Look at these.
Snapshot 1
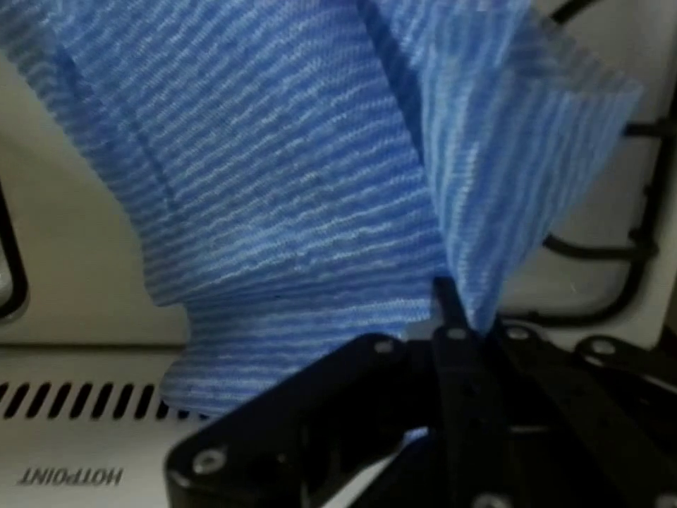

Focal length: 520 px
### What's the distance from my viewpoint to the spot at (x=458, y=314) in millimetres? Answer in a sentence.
From where the picture was taken, the spot at (x=458, y=314) is about 139 millimeters away.

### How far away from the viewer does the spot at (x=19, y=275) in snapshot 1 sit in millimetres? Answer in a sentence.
The distance between the lens and the spot at (x=19, y=275) in snapshot 1 is 283 millimeters.

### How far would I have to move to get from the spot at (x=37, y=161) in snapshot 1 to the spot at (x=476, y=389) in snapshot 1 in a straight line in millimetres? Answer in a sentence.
A straight line from the spot at (x=37, y=161) in snapshot 1 to the spot at (x=476, y=389) in snapshot 1 would be 248 millimeters long.

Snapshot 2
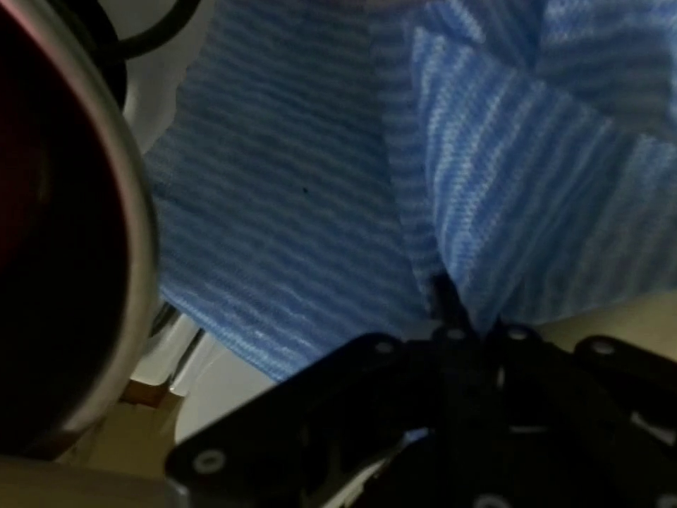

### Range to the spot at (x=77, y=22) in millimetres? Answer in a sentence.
The image puts the spot at (x=77, y=22) at a depth of 216 millimeters.

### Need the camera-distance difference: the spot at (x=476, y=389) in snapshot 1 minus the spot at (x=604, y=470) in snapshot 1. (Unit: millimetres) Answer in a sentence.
Measured from the camera, the spot at (x=476, y=389) in snapshot 1 sits behind the spot at (x=604, y=470) in snapshot 1 by 21 millimeters.

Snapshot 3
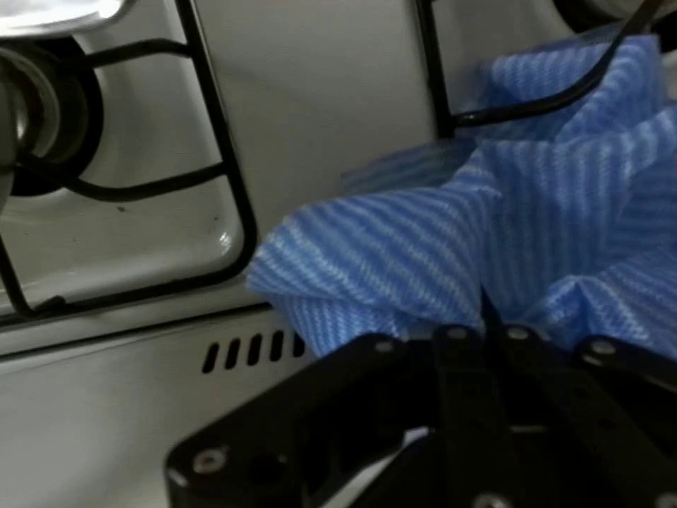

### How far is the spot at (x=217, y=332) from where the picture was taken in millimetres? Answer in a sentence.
From where the picture was taken, the spot at (x=217, y=332) is about 258 millimeters away.

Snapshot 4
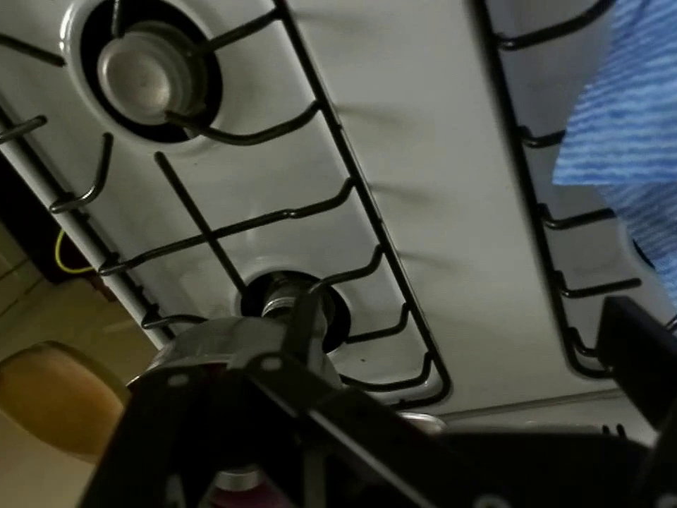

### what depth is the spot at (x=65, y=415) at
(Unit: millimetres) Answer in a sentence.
The spot at (x=65, y=415) lies at roughly 322 millimeters from the camera.

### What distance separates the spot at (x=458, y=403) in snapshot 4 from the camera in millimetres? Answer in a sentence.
The camera is separated from the spot at (x=458, y=403) in snapshot 4 by 463 millimeters.

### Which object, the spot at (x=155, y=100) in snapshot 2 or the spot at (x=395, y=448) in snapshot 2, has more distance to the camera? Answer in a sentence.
Of the spot at (x=155, y=100) in snapshot 2 and the spot at (x=395, y=448) in snapshot 2, the one farther from the camera is the spot at (x=155, y=100) in snapshot 2.

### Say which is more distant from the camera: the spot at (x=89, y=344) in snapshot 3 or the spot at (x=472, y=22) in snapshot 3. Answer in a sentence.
From the camera's viewpoint, the farther of the spot at (x=89, y=344) in snapshot 3 and the spot at (x=472, y=22) in snapshot 3 is the spot at (x=89, y=344) in snapshot 3.

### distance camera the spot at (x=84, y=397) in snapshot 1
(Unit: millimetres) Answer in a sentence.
Seen from the camera, the spot at (x=84, y=397) in snapshot 1 lies at a depth of 272 millimeters.

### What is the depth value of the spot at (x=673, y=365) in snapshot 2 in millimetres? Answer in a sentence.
The spot at (x=673, y=365) in snapshot 2 sits 110 millimeters from the camera.

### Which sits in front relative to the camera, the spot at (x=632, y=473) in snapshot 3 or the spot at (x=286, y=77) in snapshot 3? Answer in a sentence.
Of the spot at (x=632, y=473) in snapshot 3 and the spot at (x=286, y=77) in snapshot 3, the camera is closer to the spot at (x=632, y=473) in snapshot 3.

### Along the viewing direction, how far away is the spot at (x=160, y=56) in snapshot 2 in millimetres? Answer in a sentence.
The camera sees the spot at (x=160, y=56) in snapshot 2 at a depth of 230 millimeters.

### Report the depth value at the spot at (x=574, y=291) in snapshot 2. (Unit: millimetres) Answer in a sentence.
From where the picture was taken, the spot at (x=574, y=291) in snapshot 2 is about 162 millimeters away.

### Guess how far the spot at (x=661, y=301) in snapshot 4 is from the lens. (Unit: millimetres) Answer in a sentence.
From where the picture was taken, the spot at (x=661, y=301) in snapshot 4 is about 368 millimeters away.

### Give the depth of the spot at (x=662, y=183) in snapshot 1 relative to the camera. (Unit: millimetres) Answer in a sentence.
From the lens, the spot at (x=662, y=183) in snapshot 1 is about 253 millimeters away.

